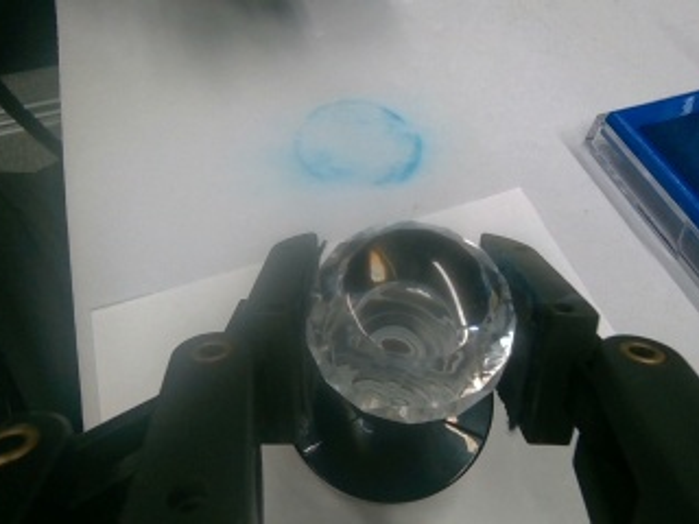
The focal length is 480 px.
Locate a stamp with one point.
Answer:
(407,319)

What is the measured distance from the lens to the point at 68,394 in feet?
0.575

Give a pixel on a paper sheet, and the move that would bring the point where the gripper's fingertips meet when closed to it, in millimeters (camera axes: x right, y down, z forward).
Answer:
(169,328), offset (-65, 13, 31)

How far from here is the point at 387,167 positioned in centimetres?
17.6

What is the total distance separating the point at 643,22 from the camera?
0.735 feet

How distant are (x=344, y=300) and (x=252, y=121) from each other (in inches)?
4.90

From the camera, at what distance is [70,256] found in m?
0.155

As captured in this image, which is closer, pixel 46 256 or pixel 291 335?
pixel 291 335

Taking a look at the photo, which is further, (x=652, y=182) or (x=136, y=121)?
(x=136, y=121)

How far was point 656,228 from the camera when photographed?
0.530 ft

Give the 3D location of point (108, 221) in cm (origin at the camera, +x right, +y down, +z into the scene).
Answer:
(-8.2, -1.4, 16.3)

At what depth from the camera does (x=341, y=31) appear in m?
0.217

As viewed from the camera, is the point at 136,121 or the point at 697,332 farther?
the point at 136,121

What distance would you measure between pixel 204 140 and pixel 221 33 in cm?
6.7

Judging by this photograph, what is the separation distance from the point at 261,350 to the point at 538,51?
0.201 metres

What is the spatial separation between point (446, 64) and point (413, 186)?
0.235 feet

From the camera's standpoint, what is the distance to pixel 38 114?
110.0 cm

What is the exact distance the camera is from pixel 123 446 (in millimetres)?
66

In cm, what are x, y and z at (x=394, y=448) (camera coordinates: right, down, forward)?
(0.8, 3.5, 8.9)
